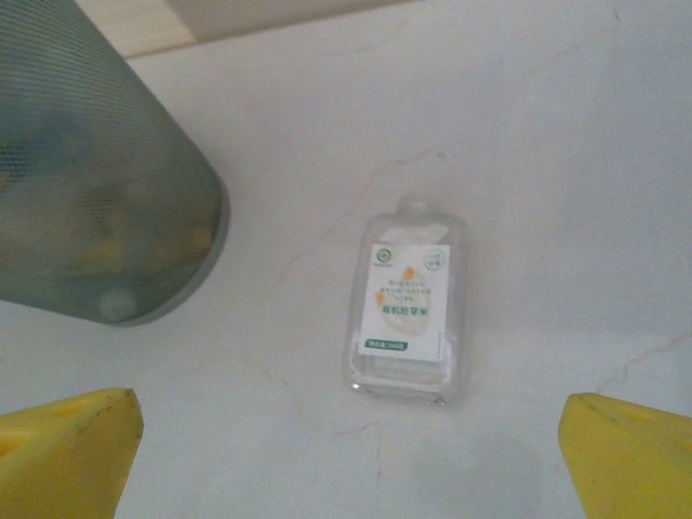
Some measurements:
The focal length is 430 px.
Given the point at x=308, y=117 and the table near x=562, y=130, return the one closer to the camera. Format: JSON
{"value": "table near x=562, y=130"}
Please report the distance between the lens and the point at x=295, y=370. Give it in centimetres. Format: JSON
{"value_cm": 36.6}
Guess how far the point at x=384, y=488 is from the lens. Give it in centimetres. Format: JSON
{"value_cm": 31.0}
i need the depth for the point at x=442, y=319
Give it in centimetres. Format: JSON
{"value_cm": 29.4}
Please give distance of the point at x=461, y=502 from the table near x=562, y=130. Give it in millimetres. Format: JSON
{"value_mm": 319}
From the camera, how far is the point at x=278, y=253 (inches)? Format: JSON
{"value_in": 16.5}
